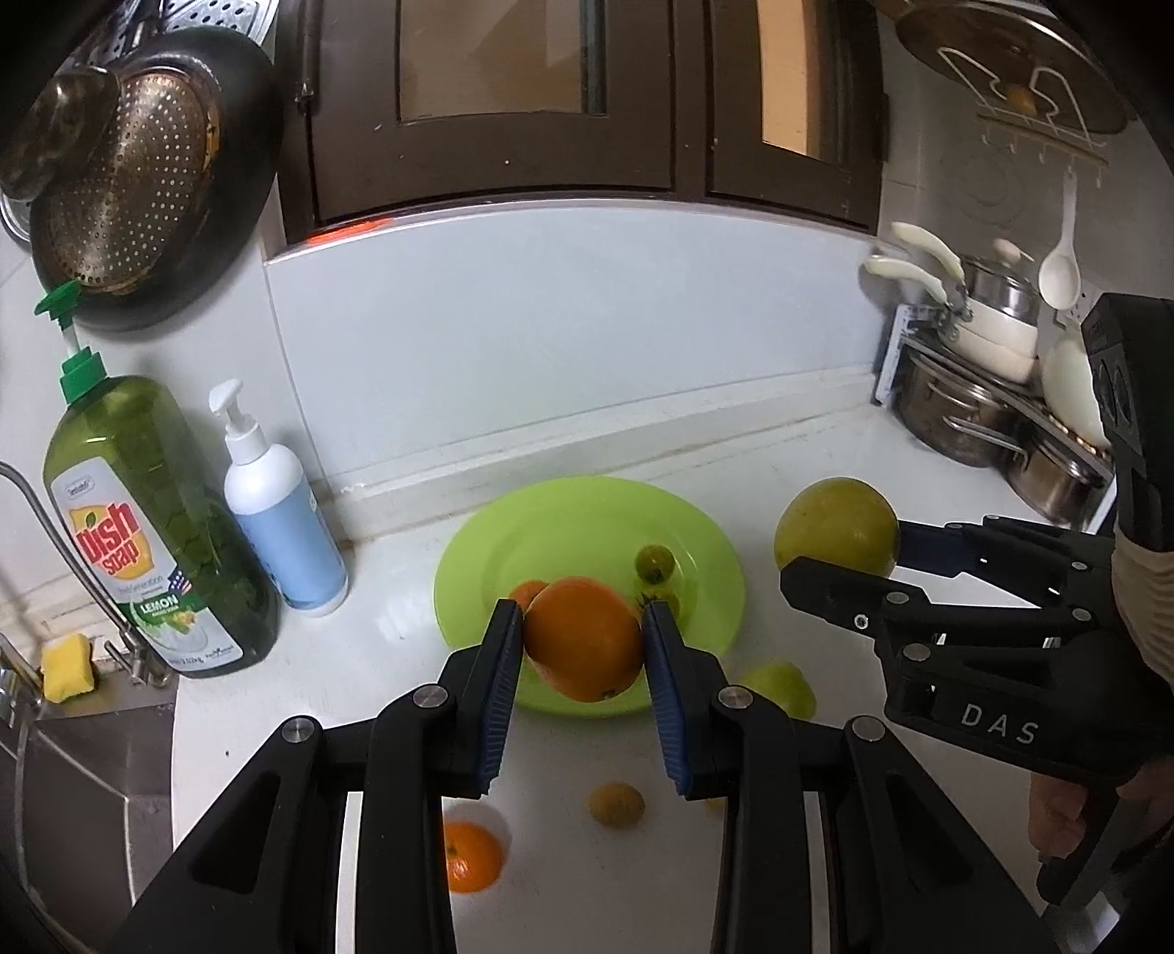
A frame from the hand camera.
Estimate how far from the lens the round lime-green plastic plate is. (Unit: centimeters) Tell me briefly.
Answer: 37.8 centimetres or so.
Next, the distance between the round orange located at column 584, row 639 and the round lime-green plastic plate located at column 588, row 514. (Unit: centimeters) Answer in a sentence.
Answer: It's about 27.1 centimetres.
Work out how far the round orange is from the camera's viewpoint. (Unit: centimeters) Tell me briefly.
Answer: Depth: 10.7 centimetres.
